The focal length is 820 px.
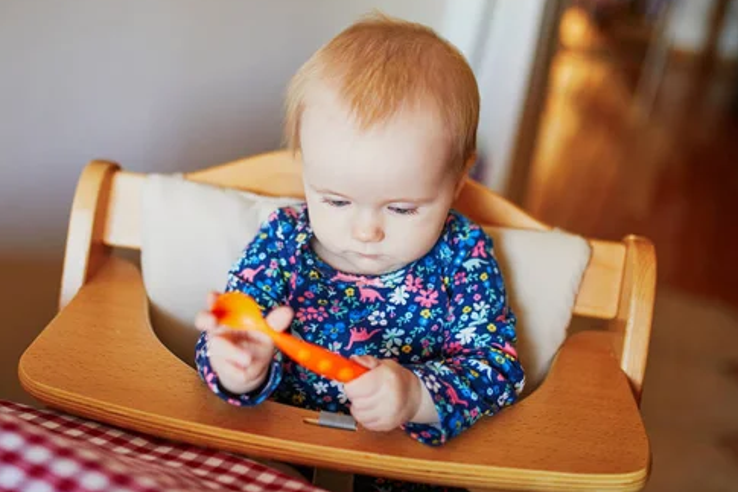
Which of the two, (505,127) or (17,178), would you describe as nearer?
(17,178)

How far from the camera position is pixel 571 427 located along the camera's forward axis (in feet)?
2.56

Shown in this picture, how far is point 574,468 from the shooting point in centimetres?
72

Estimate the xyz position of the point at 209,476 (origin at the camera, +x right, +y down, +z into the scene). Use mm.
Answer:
(-126, 182, 650)

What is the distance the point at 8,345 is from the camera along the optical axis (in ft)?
3.82

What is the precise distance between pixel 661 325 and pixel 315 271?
1.53 metres

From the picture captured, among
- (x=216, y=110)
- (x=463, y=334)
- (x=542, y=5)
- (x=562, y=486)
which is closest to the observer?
(x=562, y=486)

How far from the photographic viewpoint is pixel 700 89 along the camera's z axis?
14.3 ft

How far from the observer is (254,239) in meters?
0.90

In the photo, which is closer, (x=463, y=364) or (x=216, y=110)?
(x=463, y=364)

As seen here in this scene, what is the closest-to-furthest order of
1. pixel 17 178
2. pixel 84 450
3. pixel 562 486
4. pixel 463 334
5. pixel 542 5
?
pixel 84 450 < pixel 562 486 < pixel 463 334 < pixel 17 178 < pixel 542 5

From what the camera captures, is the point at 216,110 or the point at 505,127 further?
the point at 505,127

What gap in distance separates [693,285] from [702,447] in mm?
721

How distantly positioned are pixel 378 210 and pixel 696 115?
11.6ft

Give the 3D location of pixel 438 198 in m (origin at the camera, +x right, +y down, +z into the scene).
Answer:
(0.07, -0.05, 0.81)

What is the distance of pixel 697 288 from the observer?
239 cm

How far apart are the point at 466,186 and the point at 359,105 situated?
1.06 ft

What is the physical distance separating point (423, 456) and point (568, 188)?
7.72 ft

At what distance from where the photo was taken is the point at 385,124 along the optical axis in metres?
0.74

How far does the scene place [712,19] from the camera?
440 cm

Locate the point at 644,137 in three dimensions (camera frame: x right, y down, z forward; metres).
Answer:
(1.18, -0.46, 3.57)

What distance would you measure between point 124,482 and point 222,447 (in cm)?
18

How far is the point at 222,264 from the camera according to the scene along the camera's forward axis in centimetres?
94
